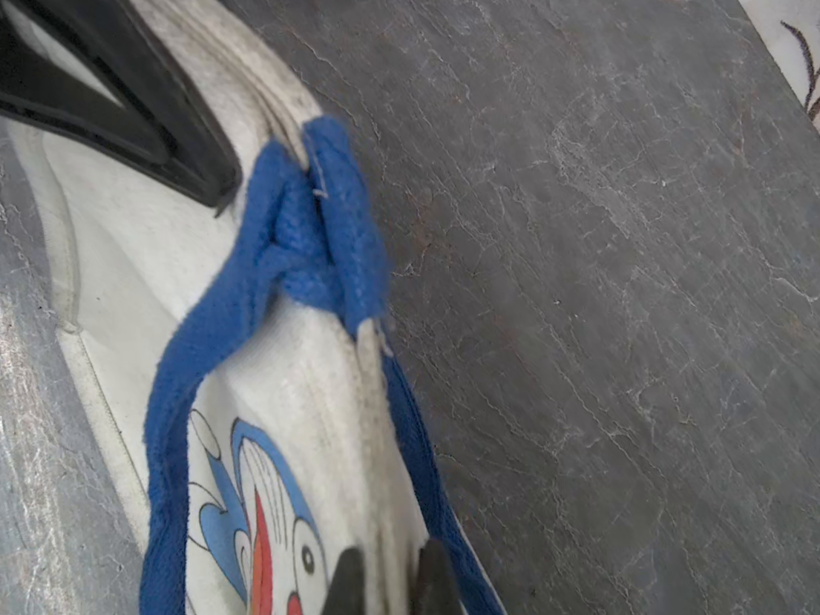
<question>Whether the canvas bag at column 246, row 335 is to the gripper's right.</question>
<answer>Nope</answer>
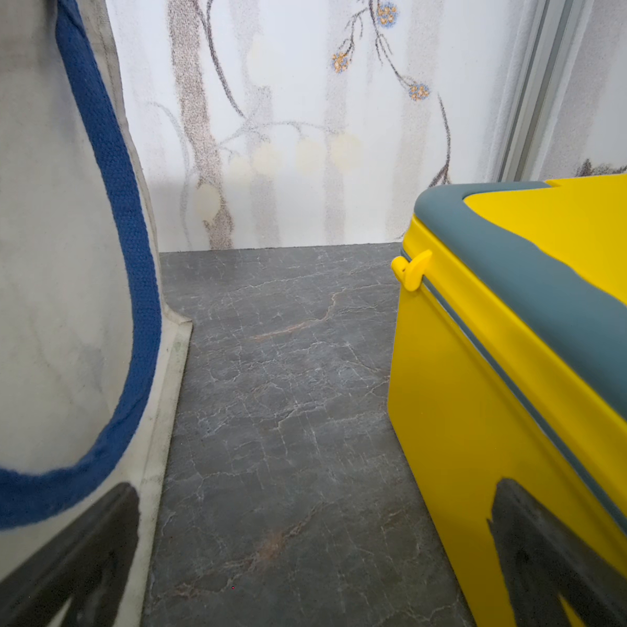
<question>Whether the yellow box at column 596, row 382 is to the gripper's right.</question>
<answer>Yep</answer>
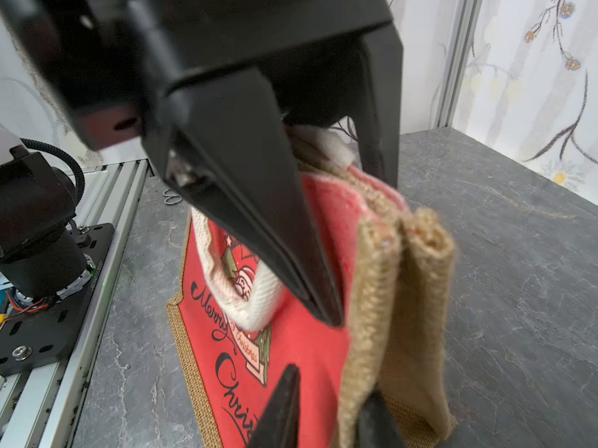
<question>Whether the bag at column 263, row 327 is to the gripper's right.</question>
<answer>Nope</answer>
